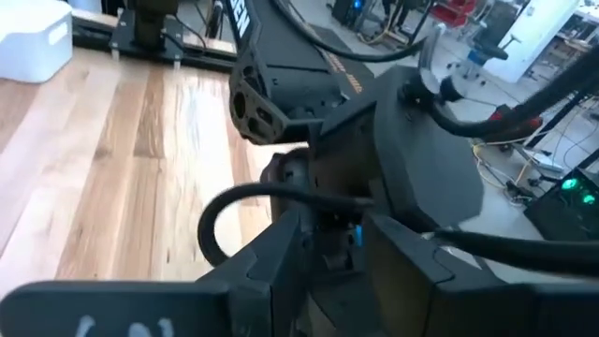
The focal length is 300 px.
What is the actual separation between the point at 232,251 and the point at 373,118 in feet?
0.882

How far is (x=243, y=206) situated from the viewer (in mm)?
405

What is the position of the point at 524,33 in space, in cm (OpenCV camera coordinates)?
(350.4, -218.4, 478.4)

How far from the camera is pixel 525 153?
3.051m

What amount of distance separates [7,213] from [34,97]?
212mm

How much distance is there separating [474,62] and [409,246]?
19.785 ft

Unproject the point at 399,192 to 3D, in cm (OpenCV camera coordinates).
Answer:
(3.9, 0.9, 12.5)

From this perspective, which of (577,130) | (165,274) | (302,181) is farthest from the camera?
(577,130)

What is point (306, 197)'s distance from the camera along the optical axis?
16.6 cm

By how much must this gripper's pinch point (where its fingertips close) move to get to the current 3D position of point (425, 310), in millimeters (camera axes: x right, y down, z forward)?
(16, 12, -44)

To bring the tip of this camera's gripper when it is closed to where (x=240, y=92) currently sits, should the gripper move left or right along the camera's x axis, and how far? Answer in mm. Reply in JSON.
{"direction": "left", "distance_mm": 54}

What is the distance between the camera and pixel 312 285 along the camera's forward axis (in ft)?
0.536

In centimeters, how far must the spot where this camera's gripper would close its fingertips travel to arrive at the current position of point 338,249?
7.6

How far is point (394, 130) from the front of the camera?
12.7cm

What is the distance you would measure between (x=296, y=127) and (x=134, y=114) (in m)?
0.397

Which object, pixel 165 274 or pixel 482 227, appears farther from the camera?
pixel 482 227

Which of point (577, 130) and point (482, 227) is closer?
point (482, 227)

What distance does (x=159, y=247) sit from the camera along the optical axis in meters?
0.324

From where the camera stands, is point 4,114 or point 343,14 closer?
point 4,114

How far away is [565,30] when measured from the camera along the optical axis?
471.7cm

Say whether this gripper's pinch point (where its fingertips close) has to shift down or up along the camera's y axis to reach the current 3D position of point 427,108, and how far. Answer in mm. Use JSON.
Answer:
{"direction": "up", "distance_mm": 48}

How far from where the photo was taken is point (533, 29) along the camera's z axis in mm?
4728

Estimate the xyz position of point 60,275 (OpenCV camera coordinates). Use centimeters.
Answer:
(-22.1, 9.5, 27.4)

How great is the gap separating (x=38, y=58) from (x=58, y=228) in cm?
28.1

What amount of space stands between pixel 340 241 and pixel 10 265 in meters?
0.298

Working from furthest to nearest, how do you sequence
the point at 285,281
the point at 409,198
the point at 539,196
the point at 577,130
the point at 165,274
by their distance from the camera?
the point at 577,130, the point at 539,196, the point at 165,274, the point at 409,198, the point at 285,281

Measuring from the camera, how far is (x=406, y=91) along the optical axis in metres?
0.140
